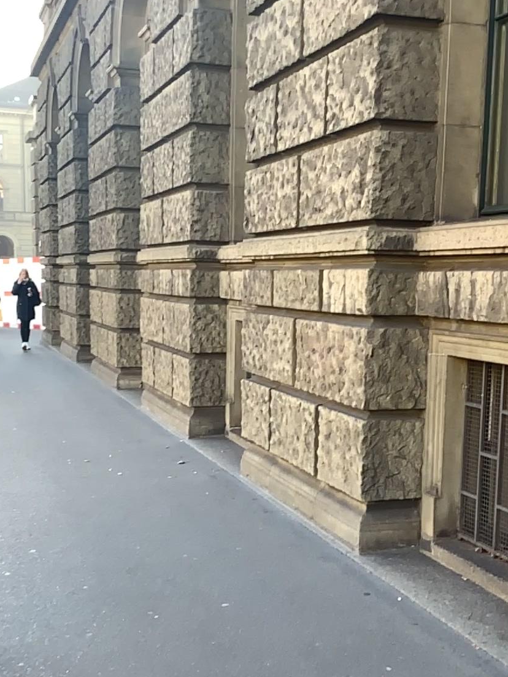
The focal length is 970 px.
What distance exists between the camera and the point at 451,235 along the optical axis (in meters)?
4.83

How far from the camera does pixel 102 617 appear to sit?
4227 millimetres

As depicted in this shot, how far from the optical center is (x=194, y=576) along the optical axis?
192 inches

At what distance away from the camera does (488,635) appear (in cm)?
410

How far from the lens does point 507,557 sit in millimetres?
4776

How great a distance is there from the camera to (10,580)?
184 inches

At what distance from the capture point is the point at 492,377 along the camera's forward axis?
4.83 m

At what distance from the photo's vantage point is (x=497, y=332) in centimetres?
453

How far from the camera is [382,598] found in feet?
15.2

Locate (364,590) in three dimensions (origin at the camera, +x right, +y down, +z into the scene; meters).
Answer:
(0.55, 1.25, 4.78)
